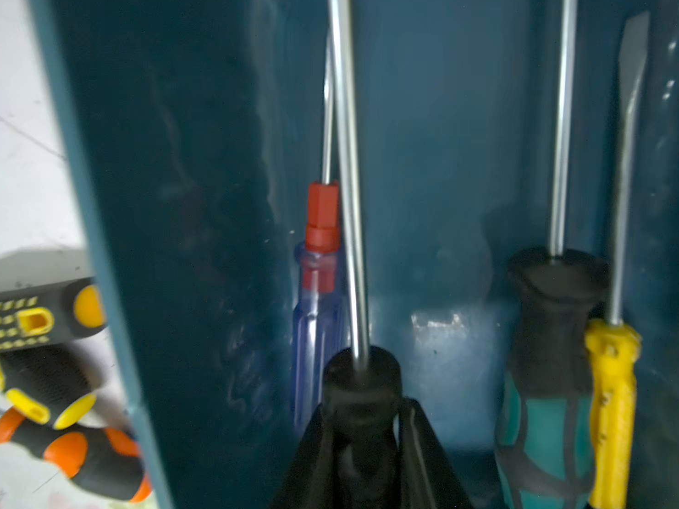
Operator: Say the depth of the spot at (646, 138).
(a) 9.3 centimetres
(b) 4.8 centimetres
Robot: (a) 9.3 centimetres
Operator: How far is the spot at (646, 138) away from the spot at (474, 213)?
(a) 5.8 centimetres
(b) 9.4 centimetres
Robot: (a) 5.8 centimetres
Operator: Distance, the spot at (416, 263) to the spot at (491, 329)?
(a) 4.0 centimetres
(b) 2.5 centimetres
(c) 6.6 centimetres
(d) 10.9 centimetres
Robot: (a) 4.0 centimetres
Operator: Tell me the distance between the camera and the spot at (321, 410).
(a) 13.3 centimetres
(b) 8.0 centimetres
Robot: (b) 8.0 centimetres
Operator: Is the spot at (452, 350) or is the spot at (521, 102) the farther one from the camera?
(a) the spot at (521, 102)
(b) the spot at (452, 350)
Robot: (b) the spot at (452, 350)
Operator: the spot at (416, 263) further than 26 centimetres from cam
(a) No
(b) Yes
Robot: (a) No
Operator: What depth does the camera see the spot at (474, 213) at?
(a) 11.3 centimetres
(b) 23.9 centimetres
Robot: (a) 11.3 centimetres
